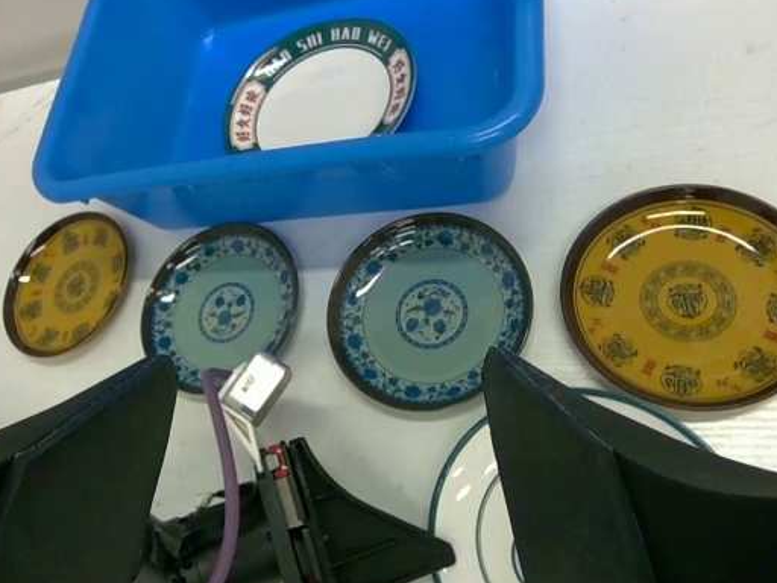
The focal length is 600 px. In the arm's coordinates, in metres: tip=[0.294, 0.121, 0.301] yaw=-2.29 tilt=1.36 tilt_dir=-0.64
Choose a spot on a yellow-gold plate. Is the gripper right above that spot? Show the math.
Yellow-gold plate: at (698, 290)
Where the gripper would land: (498, 501)
Gap right in the picture ≈ 0.143 m
Gap up in the picture ≈ 0.119 m
Picture right, in the arm's axes = (cos(yaw), sin(yaw)) = (cos(-2.29), sin(-2.29)) = (-0.659, -0.752)
Picture up, in the arm's axes = (-sin(yaw), cos(yaw)) = (0.752, -0.659)
Move = gap right × picture right + gap up × picture up = 0.143 × (-0.659, -0.752) + 0.119 × (0.752, -0.659) = (-0.005, -0.186) m
Goal = tip + move = (0.294, 0.121) + (-0.005, -0.186) = (0.289, -0.065) m
Distance to move = √((-0.005)² + (-0.186)²) = 0.186 m
Lined up (within 0.02 m)? 0.186 ≥ 0.02, so no
